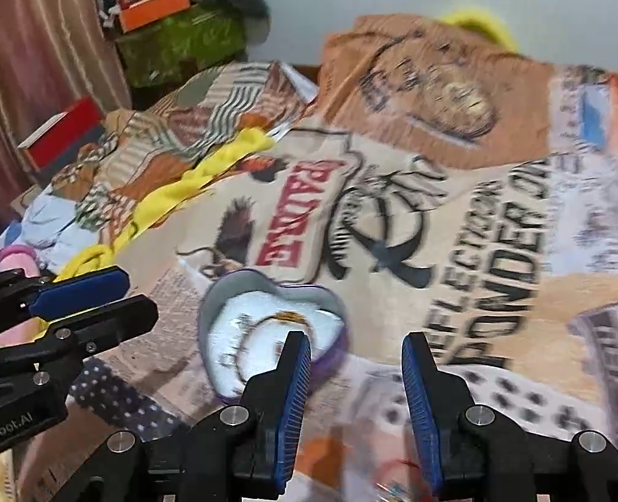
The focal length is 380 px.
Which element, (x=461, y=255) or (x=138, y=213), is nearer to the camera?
(x=461, y=255)

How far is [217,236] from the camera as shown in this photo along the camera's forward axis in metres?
0.322

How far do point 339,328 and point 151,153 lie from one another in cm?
73.8

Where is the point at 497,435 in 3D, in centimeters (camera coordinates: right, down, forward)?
(3.9, 4.0, 6.6)

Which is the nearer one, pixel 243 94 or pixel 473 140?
pixel 473 140

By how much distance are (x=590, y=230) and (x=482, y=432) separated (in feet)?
0.932

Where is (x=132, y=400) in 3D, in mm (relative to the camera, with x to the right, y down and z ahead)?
(-130, 107, 237)

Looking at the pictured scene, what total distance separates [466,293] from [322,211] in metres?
0.143

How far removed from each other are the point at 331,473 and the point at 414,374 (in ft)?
0.341

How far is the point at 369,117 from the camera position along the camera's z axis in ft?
1.662

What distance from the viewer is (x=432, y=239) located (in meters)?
0.290

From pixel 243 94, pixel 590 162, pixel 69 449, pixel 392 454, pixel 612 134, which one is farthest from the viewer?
pixel 243 94

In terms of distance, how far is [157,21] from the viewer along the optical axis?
1.213 meters

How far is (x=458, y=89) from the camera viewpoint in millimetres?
515

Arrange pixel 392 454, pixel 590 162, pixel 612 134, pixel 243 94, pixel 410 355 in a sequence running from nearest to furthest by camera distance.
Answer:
pixel 410 355 → pixel 392 454 → pixel 590 162 → pixel 612 134 → pixel 243 94

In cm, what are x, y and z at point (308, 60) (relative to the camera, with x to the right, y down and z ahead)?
(-2.1, -86.3, 156.0)

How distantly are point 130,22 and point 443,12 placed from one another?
1.188 meters

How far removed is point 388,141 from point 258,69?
65.9 cm

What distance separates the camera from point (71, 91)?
138.7 centimetres

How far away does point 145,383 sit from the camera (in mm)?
247

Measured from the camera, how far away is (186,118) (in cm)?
95.7

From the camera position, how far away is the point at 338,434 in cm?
18.0

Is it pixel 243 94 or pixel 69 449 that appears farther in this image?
pixel 243 94
